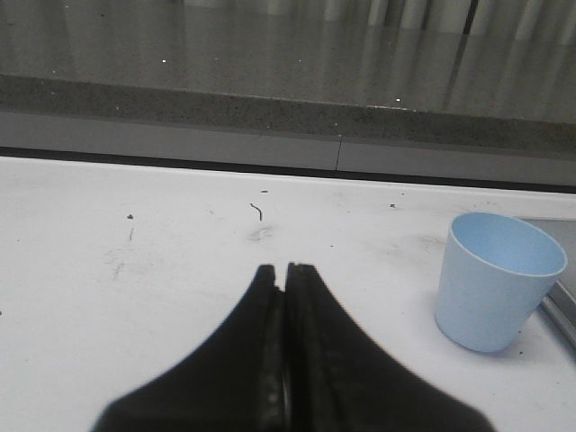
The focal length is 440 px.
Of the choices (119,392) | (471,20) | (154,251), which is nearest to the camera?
(119,392)

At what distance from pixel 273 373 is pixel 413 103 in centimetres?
50.3

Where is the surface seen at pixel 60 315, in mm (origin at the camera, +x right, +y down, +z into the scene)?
(-162, 85, 317)

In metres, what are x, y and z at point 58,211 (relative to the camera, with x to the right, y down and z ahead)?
(-0.222, 0.015, 0.427)

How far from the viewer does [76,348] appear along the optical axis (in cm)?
29.3

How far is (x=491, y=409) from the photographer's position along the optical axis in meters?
0.29

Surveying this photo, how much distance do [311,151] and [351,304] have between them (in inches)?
9.03

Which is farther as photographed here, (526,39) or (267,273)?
(526,39)

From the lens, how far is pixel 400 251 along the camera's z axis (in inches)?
16.89

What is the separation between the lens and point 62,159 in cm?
52.4

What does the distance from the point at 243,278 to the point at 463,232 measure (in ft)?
0.59

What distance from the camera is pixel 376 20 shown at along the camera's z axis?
3.520 ft

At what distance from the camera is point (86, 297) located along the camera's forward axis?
1.097 ft

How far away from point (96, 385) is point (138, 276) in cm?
10.2

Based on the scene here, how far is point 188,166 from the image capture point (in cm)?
53.8

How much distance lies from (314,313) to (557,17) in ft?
4.29

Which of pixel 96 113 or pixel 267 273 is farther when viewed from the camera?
pixel 96 113

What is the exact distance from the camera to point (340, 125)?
514mm

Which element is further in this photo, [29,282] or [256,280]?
[29,282]

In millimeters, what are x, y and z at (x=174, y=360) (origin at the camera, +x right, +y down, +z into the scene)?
(-76, 108, 293)

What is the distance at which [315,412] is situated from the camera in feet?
0.21

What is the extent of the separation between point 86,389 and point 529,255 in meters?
0.32

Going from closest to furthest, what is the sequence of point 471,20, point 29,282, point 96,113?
point 29,282 < point 96,113 < point 471,20
